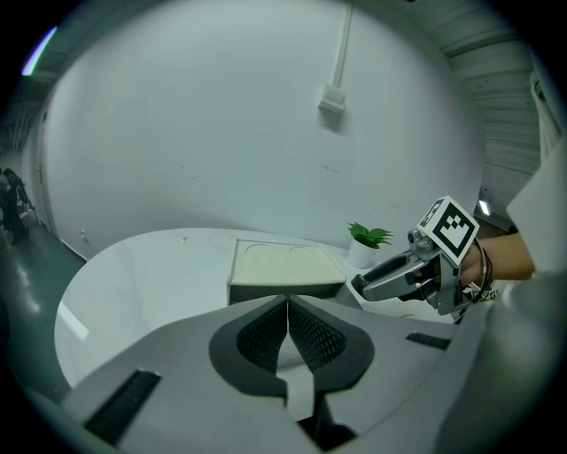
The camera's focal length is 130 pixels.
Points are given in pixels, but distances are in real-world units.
Question: Give me the direct distance from the spot at x=196, y=141 to the spot at x=277, y=148.
Answer: 31.1 cm

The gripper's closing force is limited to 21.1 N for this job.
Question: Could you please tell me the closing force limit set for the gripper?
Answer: 21.1 N

Question: Which object, the spot at x=211, y=131 or the box at pixel x=286, y=265, has more distance to the camera?
Answer: the spot at x=211, y=131

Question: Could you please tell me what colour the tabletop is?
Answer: White

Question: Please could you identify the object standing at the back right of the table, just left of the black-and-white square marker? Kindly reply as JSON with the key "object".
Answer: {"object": "potted plant"}

Question: between the spot at x=310, y=257 and the spot at x=240, y=203 which is further from camera
Answer: the spot at x=240, y=203

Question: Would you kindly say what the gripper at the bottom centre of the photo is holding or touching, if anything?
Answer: The gripper does not appear to be holding or touching anything.

Question: How far away does the spot at x=196, y=141 sit from the point where this was shot?
Answer: 39.4 cm

